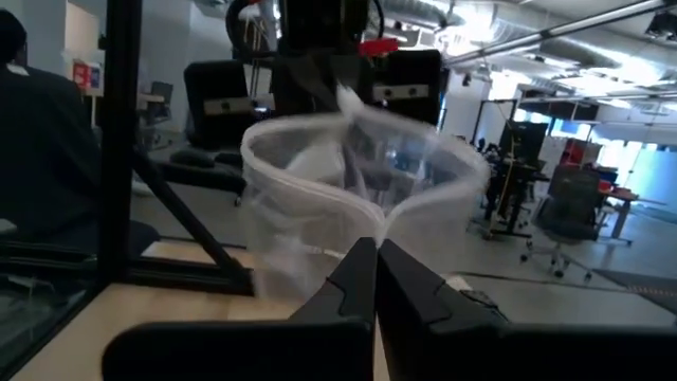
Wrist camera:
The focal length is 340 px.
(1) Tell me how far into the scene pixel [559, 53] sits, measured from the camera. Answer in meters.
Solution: That's 4.657 m.
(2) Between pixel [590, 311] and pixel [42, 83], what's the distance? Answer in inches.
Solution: It comes to 153.1 in.
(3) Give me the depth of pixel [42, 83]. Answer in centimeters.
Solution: About 125.8 cm from the camera.
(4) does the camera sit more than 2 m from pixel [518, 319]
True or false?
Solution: true
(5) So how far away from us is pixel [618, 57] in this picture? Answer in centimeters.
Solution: Roughly 458.6 cm from the viewpoint.
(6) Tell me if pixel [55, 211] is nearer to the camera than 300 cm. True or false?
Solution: true
